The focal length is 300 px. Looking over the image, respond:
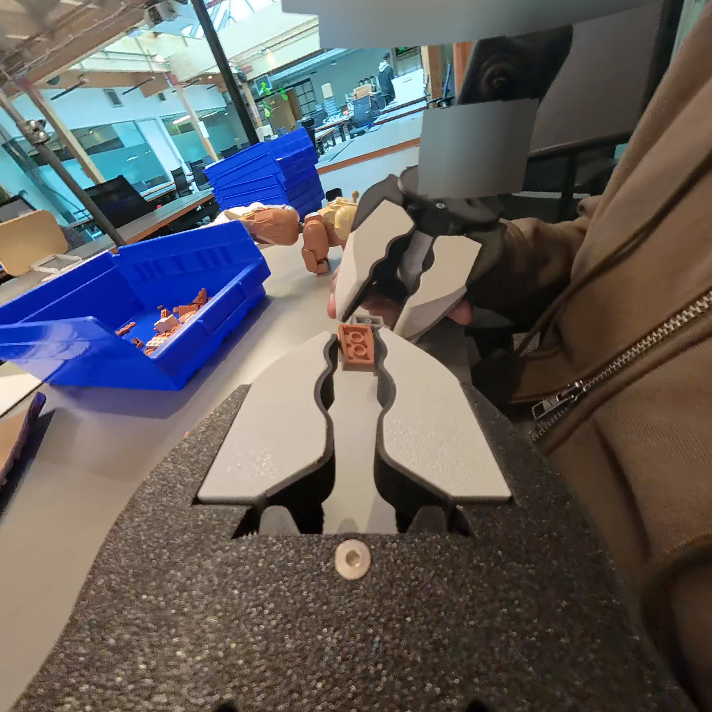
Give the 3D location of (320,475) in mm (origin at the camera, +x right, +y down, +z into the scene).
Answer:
(-8, 28, 71)

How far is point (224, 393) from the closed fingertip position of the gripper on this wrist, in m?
0.197

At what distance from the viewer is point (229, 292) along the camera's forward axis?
345 mm

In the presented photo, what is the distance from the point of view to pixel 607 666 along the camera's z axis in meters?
0.039

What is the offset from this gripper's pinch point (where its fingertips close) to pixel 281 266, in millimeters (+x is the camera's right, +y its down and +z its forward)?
(-126, -144, 364)

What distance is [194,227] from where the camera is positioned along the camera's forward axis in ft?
8.397

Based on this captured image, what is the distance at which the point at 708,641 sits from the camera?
0.291 feet

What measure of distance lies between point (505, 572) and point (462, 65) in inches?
79.17

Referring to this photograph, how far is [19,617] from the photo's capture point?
179 mm

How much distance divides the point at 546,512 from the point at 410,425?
33 mm

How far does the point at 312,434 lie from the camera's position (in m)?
0.077

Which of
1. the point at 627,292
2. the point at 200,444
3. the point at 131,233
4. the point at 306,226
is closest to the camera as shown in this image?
the point at 200,444

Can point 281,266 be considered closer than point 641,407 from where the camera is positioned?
No

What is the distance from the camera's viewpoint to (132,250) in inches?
18.19

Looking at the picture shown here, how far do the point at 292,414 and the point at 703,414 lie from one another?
0.458 ft

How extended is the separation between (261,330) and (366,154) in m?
1.645

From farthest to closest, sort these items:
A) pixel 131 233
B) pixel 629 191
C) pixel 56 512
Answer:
pixel 131 233 → pixel 56 512 → pixel 629 191

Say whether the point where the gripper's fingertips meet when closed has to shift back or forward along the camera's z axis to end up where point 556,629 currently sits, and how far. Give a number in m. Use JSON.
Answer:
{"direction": "back", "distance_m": 0.102}

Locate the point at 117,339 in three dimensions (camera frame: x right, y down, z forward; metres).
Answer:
(-0.199, -0.014, 0.249)

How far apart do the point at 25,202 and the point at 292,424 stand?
306.7 centimetres

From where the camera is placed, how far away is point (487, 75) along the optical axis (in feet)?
0.508

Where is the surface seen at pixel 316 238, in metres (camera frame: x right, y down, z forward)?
(-0.053, -0.156, 0.397)

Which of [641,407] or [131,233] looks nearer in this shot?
[641,407]

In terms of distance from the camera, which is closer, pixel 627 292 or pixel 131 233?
pixel 627 292

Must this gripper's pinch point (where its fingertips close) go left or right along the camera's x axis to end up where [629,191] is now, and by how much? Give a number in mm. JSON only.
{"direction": "right", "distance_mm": 162}

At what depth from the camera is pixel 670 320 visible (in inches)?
4.89

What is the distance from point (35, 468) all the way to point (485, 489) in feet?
1.321
